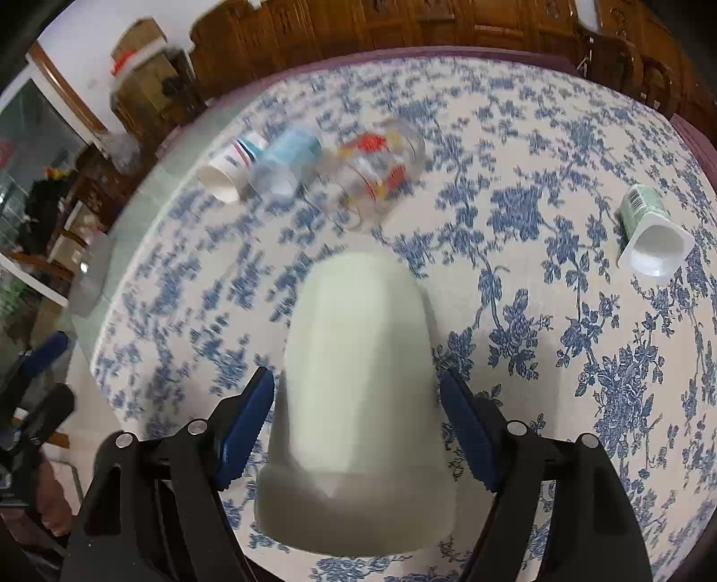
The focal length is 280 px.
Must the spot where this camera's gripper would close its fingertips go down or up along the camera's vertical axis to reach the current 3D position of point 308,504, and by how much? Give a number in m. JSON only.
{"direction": "down", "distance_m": 0.024}

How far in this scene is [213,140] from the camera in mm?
496

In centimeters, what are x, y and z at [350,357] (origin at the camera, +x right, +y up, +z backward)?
(-0.2, -2.2, -10.6)

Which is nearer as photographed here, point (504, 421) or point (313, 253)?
point (504, 421)

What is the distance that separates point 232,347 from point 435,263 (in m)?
0.183

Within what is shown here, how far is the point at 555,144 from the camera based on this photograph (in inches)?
8.41

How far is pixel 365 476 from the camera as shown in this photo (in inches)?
2.89

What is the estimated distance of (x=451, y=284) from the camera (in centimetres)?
18.8

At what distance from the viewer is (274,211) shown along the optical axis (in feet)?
0.930

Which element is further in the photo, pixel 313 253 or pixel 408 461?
pixel 313 253

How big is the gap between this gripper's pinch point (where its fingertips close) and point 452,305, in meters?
0.091

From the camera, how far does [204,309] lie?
25.4 centimetres

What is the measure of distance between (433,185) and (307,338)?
19.3 cm

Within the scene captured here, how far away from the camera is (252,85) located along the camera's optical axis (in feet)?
3.594

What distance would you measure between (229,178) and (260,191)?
0.042 metres

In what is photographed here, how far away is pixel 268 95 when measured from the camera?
52.3 cm

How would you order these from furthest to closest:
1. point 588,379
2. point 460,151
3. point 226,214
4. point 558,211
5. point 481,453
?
point 226,214
point 460,151
point 558,211
point 588,379
point 481,453

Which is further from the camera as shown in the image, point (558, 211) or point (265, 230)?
point (265, 230)

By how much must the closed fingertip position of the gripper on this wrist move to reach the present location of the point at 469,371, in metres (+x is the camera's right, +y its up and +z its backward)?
(0.070, -0.007, -0.032)

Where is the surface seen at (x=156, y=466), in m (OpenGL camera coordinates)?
(-0.057, -0.047, -0.052)

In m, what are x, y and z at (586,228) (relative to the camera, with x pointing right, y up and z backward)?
(0.197, 0.064, -0.169)

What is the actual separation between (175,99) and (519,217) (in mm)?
2002

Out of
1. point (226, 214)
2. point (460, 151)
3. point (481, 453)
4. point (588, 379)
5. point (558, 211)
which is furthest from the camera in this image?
point (226, 214)

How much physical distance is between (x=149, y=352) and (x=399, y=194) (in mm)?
332

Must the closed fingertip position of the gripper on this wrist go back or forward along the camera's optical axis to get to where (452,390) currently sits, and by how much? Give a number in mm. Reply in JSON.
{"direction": "back", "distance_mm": 31}

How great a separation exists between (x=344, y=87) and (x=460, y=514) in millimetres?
613

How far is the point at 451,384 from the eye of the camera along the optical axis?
3.96 inches
